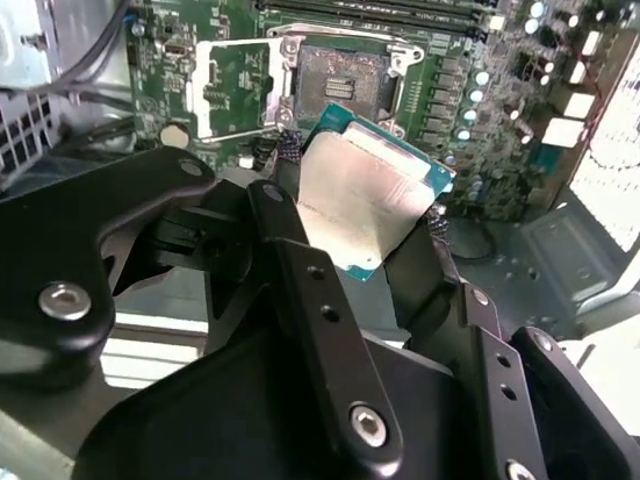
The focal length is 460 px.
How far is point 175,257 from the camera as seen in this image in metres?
0.103

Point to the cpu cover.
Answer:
(198, 92)

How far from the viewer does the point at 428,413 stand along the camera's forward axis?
0.260ft

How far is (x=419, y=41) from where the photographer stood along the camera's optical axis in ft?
0.962

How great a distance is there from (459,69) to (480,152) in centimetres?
6.6

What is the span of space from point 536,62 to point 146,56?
25.4 centimetres

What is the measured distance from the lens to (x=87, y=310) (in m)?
0.062

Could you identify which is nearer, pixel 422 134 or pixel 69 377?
pixel 69 377

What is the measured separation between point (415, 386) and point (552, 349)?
4.7 centimetres

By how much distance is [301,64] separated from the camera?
29.9cm

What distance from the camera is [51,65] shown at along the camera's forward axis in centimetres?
23.1

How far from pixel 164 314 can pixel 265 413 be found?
0.617 feet

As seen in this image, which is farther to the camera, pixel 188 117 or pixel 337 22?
pixel 188 117

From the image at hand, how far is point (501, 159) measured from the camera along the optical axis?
1.120ft

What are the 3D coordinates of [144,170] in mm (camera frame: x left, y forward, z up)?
(36, 95, 14)

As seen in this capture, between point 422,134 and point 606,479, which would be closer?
point 606,479

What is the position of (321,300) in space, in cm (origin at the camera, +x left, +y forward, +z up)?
(0.0, 8.0, -1.0)

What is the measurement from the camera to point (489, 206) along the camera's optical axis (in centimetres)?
36.6
